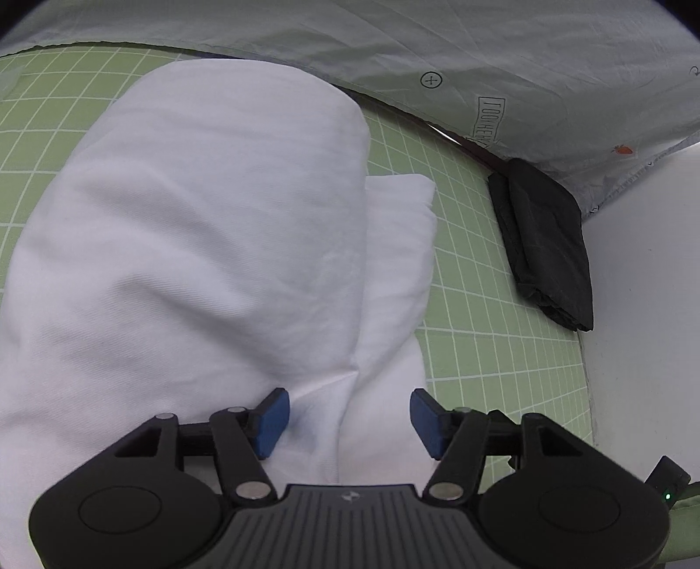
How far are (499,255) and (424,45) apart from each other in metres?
0.32

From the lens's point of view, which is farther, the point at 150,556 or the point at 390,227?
the point at 390,227

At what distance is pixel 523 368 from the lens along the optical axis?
0.38 meters

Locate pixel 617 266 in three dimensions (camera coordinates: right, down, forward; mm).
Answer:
(561, -113, 501)

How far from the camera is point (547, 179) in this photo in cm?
49.1

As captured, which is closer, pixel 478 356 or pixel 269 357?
pixel 269 357

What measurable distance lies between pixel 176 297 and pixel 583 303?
61.5cm

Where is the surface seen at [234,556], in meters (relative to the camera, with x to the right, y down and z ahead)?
(-0.020, 0.041, 0.043)

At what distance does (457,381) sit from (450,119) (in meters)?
0.36

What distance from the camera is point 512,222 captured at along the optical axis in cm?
45.6

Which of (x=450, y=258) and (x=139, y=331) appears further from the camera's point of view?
(x=450, y=258)

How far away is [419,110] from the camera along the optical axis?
1.236 feet

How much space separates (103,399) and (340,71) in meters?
0.41

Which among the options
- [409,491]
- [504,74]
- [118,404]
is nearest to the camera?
[409,491]

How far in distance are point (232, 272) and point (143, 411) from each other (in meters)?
0.07

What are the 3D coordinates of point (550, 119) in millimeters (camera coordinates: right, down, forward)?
(317, -318, 368)

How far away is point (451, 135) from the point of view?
465mm

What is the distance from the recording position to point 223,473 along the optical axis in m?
0.07

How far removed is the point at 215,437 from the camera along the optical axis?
0.09 metres

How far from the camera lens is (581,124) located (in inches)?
14.41

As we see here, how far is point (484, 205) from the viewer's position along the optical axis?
0.47 metres

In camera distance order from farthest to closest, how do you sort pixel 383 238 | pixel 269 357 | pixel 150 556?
pixel 383 238 > pixel 269 357 > pixel 150 556

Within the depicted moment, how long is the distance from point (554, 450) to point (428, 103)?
44.2 centimetres
